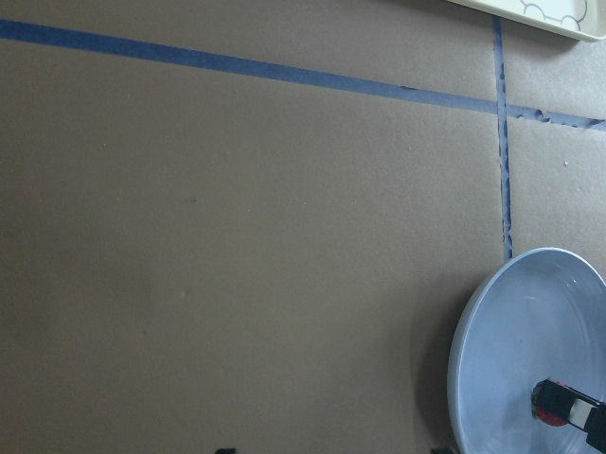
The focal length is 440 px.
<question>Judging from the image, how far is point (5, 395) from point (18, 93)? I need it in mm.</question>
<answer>Roughly 147 millimeters in a straight line.</answer>
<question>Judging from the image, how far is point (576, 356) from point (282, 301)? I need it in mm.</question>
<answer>Roughly 283 millimeters in a straight line.</answer>
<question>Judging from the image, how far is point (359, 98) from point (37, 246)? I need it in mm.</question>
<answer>Roughly 216 millimeters in a straight line.</answer>
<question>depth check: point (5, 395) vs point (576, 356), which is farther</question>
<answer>Point (576, 356) is further away.</answer>
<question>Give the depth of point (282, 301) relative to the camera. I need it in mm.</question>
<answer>About 273 millimeters.</answer>
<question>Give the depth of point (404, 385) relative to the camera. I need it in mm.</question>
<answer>Looks like 309 millimeters.</answer>
